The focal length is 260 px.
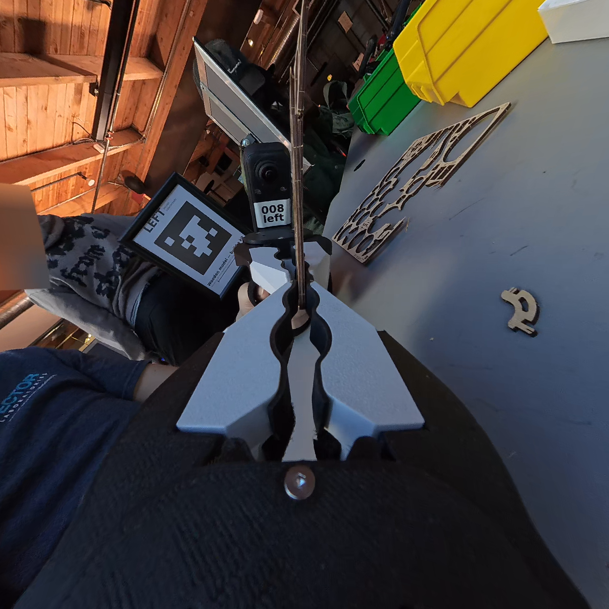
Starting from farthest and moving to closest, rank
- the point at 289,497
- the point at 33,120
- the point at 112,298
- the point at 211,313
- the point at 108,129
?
the point at 108,129, the point at 33,120, the point at 211,313, the point at 112,298, the point at 289,497

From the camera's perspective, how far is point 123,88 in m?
3.90

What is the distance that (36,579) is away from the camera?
4.3cm

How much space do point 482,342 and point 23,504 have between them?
0.39 m

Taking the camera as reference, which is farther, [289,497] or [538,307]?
[538,307]

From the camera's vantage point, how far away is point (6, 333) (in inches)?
149.18

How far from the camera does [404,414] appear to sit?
0.220ft

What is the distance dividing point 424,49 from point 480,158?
139mm

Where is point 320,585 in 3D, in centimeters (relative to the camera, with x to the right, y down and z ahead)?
(0.2, 4.2, 3.9)

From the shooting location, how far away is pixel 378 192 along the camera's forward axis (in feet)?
1.20

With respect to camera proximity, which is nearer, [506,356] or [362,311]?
[506,356]

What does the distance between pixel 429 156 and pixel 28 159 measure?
5.09m

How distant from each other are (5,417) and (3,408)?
13 millimetres

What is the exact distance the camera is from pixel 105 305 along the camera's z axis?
0.71m

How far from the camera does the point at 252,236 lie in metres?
0.27

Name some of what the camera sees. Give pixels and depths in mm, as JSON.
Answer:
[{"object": "green bin", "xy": [379, 95], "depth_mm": 517}, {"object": "framed marker card", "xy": [191, 234], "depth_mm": 732}, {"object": "yellow bin", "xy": [468, 49], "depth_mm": 253}, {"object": "emptied cut-out sheet", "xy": [418, 184], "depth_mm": 282}]

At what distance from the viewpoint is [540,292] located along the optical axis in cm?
11.8

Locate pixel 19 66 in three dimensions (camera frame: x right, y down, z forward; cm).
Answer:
(-271.6, -226.6, 243.3)
